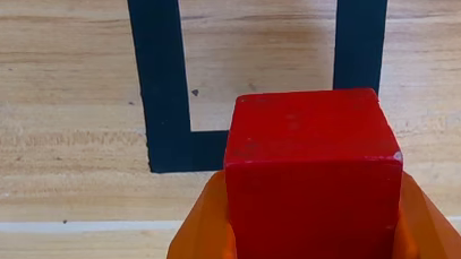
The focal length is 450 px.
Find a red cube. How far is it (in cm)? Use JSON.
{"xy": [315, 156], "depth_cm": 10.0}
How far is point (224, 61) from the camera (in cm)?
18.5
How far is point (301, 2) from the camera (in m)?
0.175
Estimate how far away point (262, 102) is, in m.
0.123
